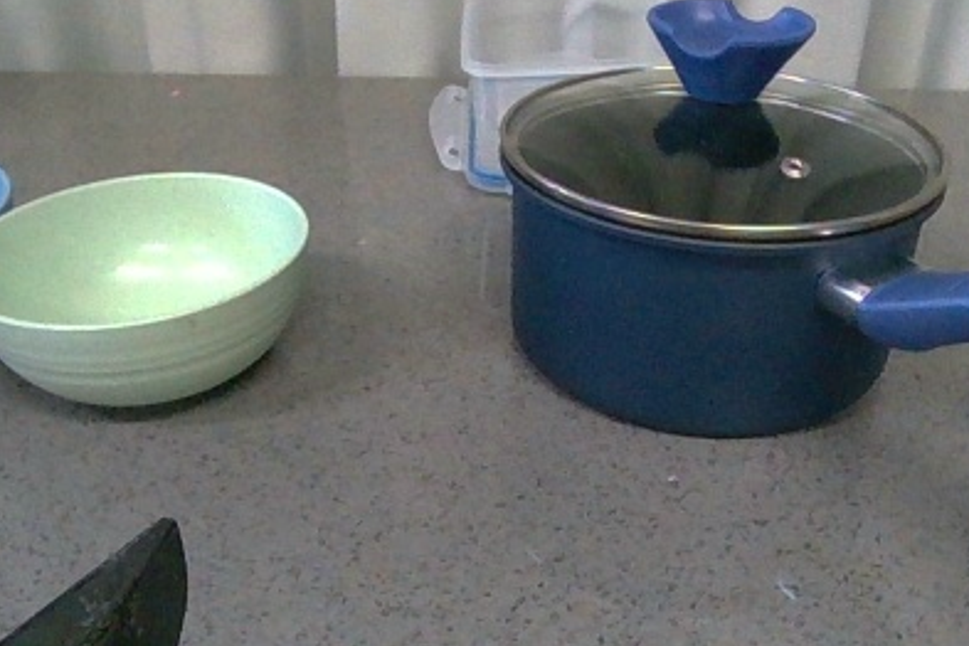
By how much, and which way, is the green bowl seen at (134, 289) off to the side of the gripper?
left 6.7 inches
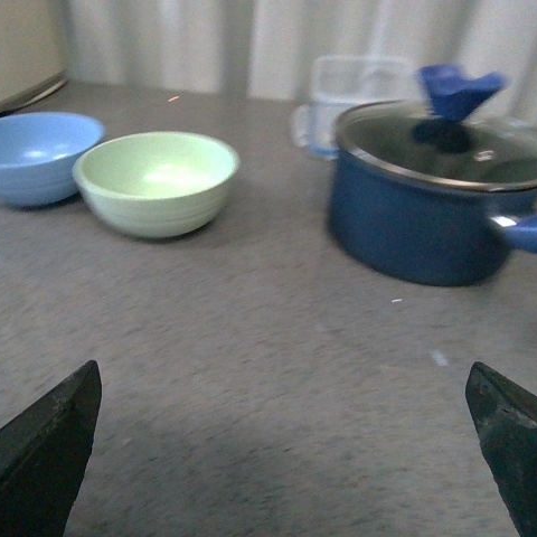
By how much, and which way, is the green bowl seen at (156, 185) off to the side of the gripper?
left 3.5 inches
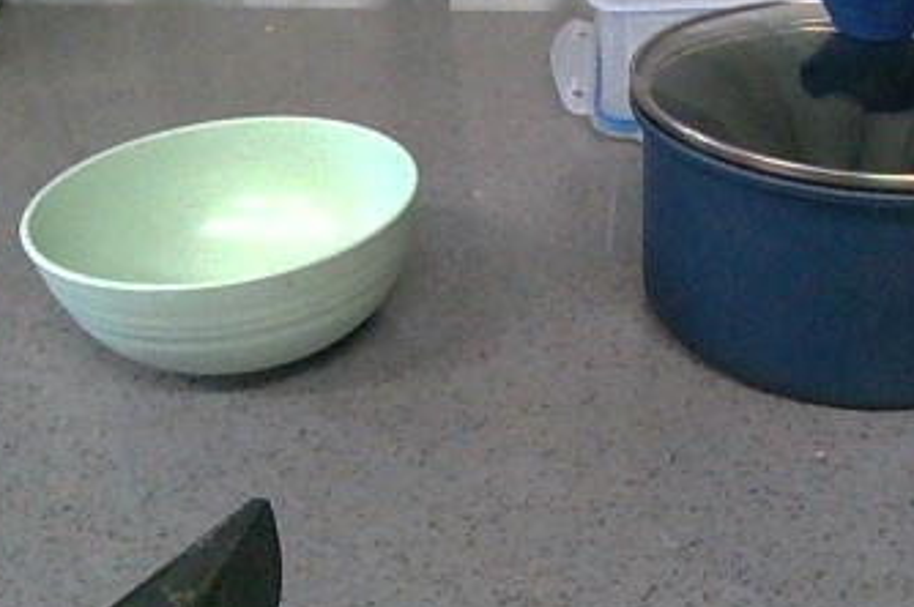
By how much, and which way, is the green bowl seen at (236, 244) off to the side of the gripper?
left 6.5 inches
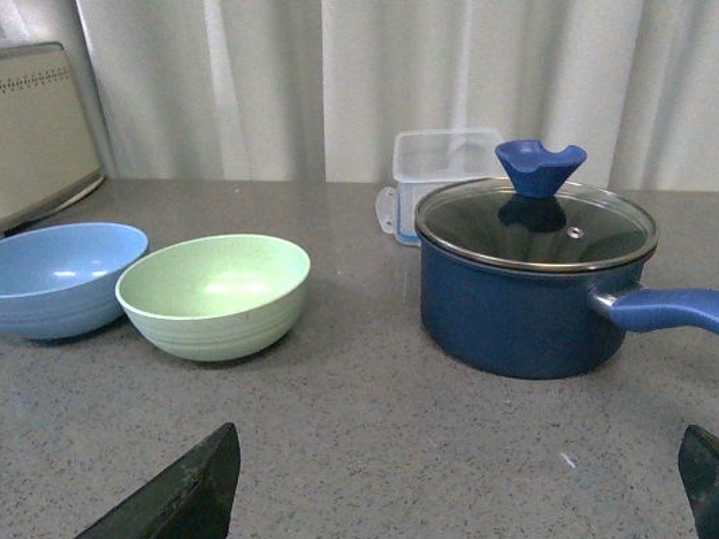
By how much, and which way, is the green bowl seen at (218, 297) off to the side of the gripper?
left 6.5 inches
